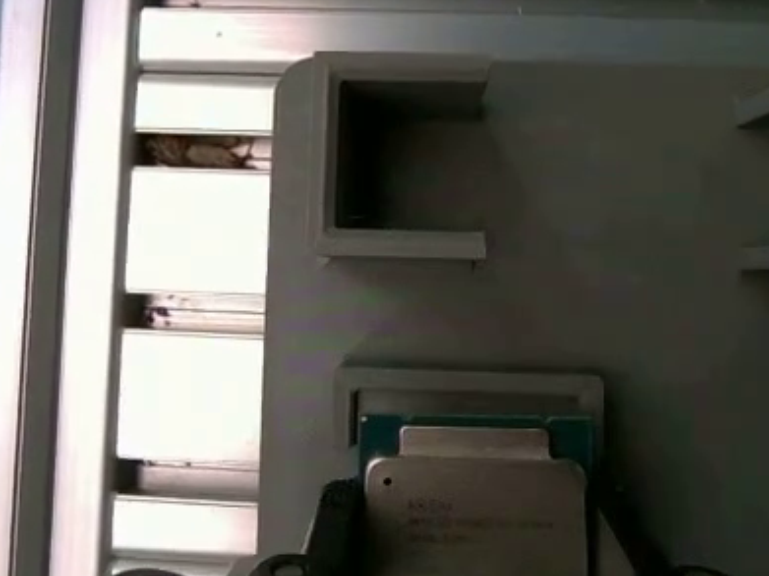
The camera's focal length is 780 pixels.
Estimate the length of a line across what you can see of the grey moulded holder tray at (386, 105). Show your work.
True size ≈ 3.9 cm
Opposite edges: (393, 259), (396, 55)
Size in the image = √((396 − 393)² + (259 − 55)²) = 204 px
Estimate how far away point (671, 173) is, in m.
0.181
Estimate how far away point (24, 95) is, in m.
0.194
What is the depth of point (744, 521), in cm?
17.6
